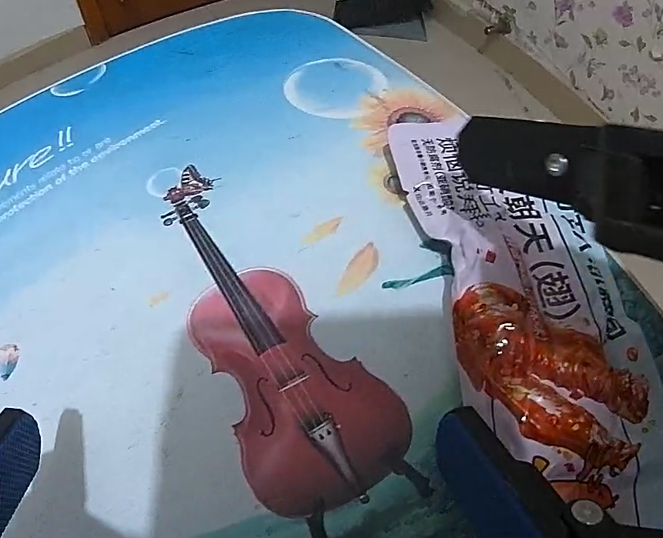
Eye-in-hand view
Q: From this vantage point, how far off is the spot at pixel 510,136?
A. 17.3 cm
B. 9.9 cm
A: B
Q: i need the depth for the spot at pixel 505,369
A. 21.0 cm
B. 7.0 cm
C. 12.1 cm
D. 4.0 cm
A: C
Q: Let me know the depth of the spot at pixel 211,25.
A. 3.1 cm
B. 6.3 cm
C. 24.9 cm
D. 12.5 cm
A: C
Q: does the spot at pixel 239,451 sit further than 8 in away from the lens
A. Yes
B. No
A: B
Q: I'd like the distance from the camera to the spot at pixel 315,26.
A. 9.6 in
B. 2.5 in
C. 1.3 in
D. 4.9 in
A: A
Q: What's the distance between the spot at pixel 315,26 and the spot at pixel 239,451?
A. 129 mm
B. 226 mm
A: B
